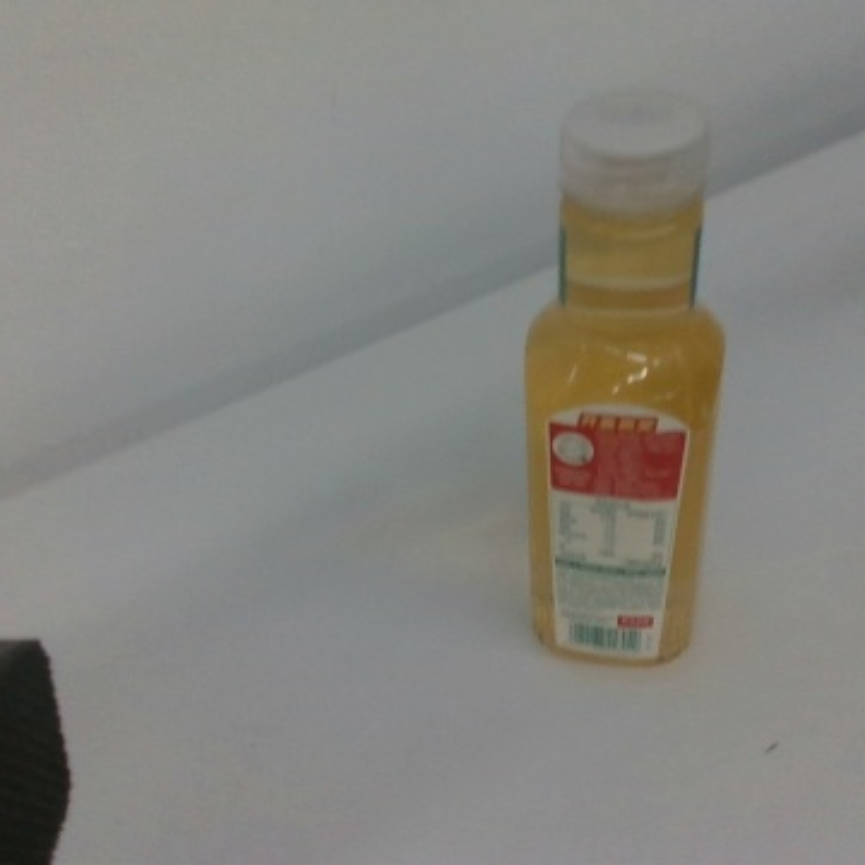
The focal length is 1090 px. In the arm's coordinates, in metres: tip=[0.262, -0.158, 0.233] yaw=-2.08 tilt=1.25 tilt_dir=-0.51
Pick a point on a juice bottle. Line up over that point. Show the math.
Juice bottle: pixel (625, 433)
Spot straight below the gripper: below the picture
Error right in the picture ≈ 0.048 m
Error up in the picture ≈ 0.175 m
Picture right, in the arm's axes = (cos(yaw), sin(yaw)) = (cos(-2.08), sin(-2.08)) = (-0.487, -0.873)
Picture up, in the arm's axes = (-sin(yaw), cos(yaw)) = (0.873, -0.487)
Move = error right × picture right + error up × picture up = 0.048 × (-0.487, -0.873) + 0.175 × (0.873, -0.487) = (0.129, -0.127) m
New position = tip + move = (0.262, -0.158) + (0.129, -0.127) = (0.391, -0.285) m
Distance to move = √(0.129² + (-0.127)²) = 0.181 m
Already lined up (within 0.02 m)? 0.181 ≥ 0.02, so no
